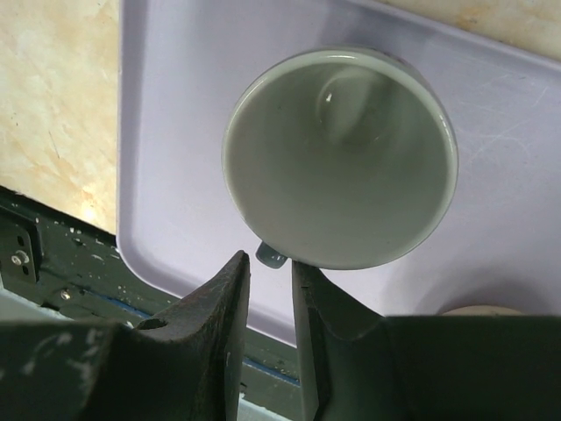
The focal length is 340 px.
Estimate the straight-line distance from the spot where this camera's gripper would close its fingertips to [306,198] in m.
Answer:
0.033

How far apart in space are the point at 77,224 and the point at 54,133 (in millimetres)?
75

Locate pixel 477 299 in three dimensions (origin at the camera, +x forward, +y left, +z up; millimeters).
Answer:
(208, -120, -53)

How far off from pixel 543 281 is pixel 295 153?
0.527 ft

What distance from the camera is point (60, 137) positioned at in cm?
23.9

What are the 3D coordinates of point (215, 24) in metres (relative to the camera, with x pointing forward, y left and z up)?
(0.173, 0.033, 0.096)

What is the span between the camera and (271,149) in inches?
5.27

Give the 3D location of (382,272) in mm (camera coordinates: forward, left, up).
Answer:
(217, -65, -37)

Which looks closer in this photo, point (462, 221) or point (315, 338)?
point (315, 338)

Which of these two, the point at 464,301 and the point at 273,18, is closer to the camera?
the point at 273,18

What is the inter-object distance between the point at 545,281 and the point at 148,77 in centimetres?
25.3

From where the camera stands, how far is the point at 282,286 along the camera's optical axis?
0.246m

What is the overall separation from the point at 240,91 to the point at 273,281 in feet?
0.427

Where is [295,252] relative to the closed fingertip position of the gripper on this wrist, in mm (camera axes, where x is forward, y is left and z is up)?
(-31, -9, 7)

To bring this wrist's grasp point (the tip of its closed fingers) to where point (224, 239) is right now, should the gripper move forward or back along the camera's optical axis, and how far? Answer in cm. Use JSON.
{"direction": "forward", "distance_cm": 9.1}

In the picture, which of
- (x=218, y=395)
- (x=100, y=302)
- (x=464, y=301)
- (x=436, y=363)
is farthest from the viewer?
(x=100, y=302)

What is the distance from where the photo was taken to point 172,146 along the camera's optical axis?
0.214 metres

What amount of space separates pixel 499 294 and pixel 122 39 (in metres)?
0.256

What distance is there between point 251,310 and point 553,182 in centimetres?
20.6

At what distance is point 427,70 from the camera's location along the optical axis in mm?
158

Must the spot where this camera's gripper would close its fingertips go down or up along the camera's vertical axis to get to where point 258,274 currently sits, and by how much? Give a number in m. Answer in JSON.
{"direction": "down", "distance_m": 0.024}

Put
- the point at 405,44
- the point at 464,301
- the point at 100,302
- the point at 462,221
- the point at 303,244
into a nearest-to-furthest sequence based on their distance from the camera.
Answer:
the point at 303,244 < the point at 405,44 < the point at 462,221 < the point at 464,301 < the point at 100,302

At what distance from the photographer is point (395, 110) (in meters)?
0.164

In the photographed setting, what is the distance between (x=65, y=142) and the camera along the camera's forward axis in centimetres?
23.9

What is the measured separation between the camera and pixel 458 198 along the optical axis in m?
0.182

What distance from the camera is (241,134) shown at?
0.109 m
